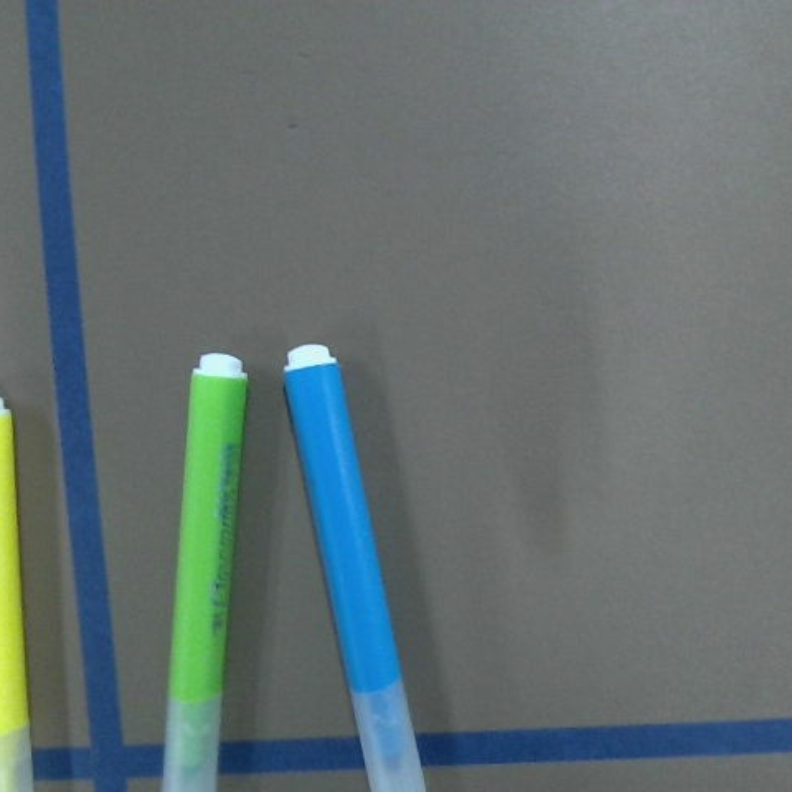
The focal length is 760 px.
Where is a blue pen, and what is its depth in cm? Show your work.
Pixel: (317, 408)
Edges: (325, 576), (378, 565)
Apparent size = sqrt((378 - 325)^2 + (576 - 565)^2) = 54 px
True size: about 1.4 cm
Depth = focal length * true size / apparent size = 760 * 1.4 / 54 = 19.7 cm
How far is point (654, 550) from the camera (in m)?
0.214
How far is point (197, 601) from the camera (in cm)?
20.5
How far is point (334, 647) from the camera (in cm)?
21.7
